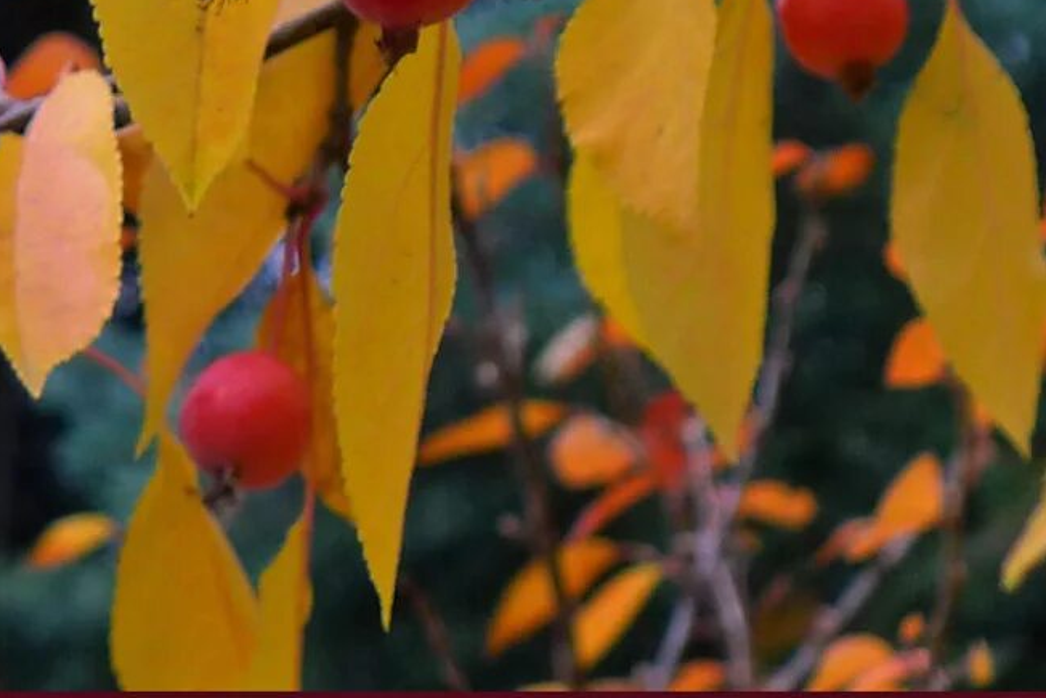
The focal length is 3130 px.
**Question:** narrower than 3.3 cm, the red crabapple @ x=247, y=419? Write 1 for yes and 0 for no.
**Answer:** 1

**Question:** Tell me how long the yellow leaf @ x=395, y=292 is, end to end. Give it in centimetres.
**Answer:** Probably 6.0 cm.

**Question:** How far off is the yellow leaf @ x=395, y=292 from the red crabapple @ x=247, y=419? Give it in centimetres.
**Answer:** I get 7.1 cm.

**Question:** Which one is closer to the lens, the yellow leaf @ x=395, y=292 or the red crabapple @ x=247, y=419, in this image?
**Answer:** the yellow leaf

